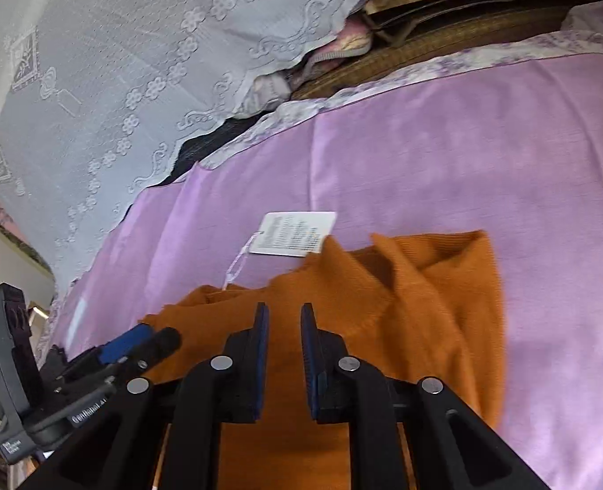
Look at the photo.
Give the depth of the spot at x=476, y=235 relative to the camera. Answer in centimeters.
12.9 cm
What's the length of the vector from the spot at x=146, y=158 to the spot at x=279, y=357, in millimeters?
566 mm
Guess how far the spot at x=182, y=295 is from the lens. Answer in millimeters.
289 mm
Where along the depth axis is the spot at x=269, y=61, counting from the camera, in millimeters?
363 mm
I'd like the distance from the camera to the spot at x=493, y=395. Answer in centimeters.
8.7 cm
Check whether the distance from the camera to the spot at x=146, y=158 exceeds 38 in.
Nope
